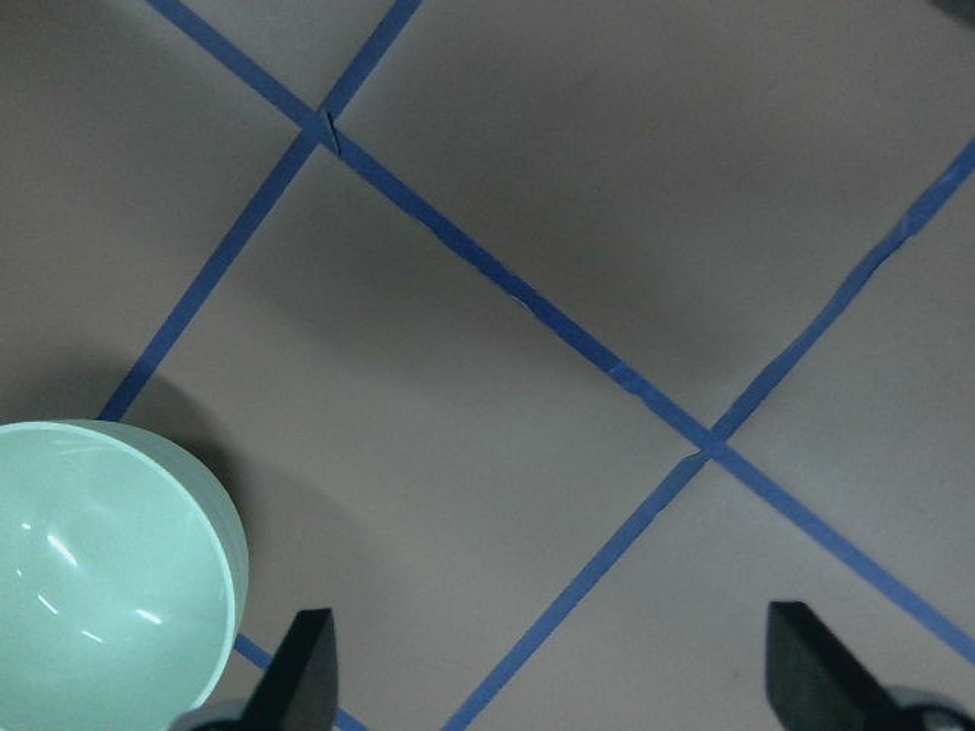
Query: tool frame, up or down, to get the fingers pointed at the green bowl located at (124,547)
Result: down
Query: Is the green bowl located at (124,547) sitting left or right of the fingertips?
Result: left
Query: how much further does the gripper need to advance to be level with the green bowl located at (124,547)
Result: roughly 18.5 cm
